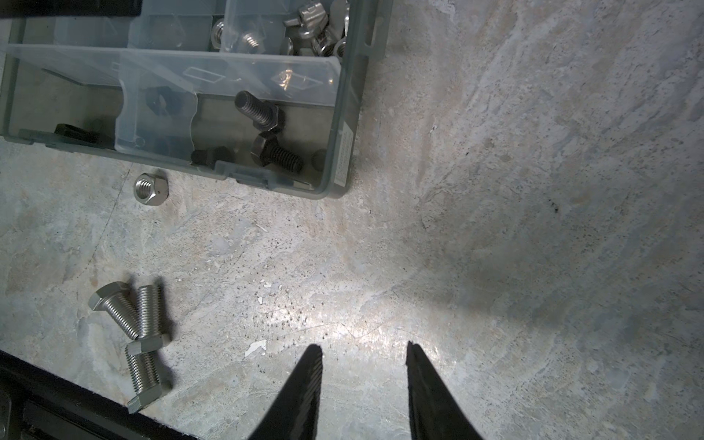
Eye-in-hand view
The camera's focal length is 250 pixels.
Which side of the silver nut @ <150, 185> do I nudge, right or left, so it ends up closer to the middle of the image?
left
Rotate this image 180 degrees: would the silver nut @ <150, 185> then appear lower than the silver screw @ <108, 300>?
yes
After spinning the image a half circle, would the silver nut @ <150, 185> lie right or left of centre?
right
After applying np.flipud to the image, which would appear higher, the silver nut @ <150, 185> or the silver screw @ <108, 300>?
the silver screw
